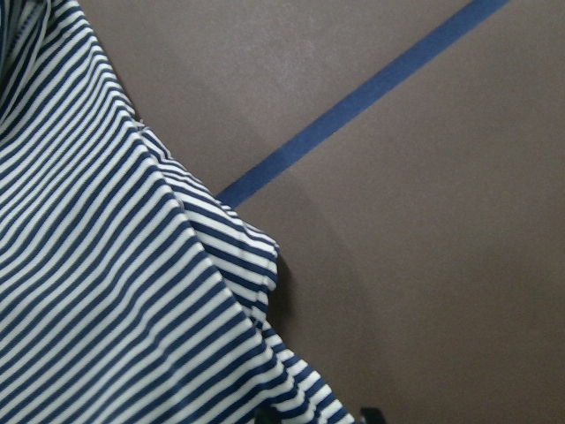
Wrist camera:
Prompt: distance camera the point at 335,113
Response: Approx. 17.9 cm.

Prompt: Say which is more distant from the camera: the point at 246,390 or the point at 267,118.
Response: The point at 267,118.

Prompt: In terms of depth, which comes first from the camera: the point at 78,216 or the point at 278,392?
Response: The point at 278,392.

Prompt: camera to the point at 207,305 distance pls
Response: Approx. 15.0 cm.

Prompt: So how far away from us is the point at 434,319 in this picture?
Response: Approx. 15.8 cm.

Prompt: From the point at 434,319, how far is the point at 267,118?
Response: Approx. 11.0 cm.

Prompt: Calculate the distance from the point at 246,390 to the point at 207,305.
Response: Approx. 3.4 cm.

